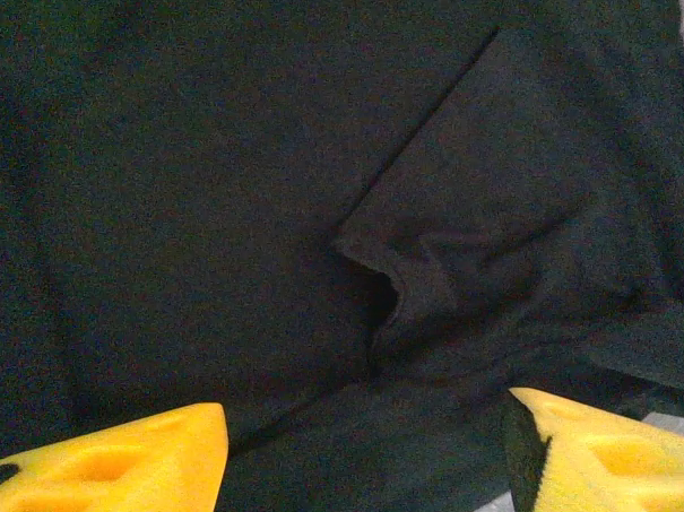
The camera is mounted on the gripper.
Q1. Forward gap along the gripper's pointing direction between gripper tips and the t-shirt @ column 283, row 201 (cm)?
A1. Roughly 12.1 cm

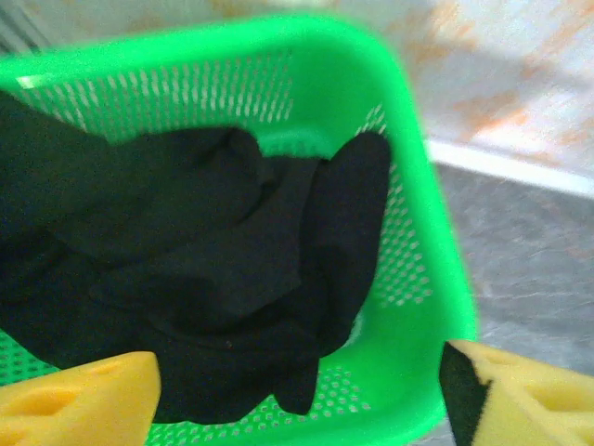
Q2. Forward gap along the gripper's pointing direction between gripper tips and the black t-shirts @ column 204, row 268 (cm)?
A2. Roughly 9.4 cm

